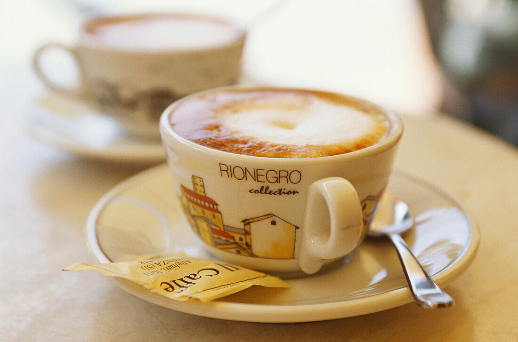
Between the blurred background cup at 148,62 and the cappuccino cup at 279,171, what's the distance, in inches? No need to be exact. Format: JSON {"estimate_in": 7}
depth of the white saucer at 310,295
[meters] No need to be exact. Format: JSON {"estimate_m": 0.28}
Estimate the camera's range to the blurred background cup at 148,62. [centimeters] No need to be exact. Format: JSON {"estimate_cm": 41}
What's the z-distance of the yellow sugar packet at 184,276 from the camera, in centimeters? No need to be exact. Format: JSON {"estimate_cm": 27}
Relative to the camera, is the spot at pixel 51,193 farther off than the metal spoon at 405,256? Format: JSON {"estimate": true}
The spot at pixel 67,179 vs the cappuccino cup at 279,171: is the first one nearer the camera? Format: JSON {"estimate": false}
